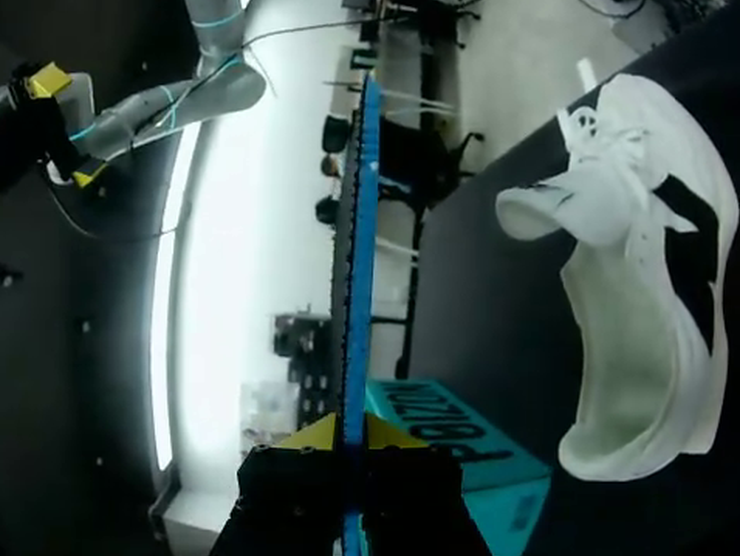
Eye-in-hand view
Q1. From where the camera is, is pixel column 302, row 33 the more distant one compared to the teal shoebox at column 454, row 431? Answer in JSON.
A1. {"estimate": true}

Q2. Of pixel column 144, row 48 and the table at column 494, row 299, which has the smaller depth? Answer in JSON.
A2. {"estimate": "table at column 494, row 299"}

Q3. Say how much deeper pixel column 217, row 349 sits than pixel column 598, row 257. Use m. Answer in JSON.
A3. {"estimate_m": 2.81}

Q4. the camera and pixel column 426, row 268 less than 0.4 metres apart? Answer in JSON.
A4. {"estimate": false}

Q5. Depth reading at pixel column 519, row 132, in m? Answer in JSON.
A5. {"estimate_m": 1.66}

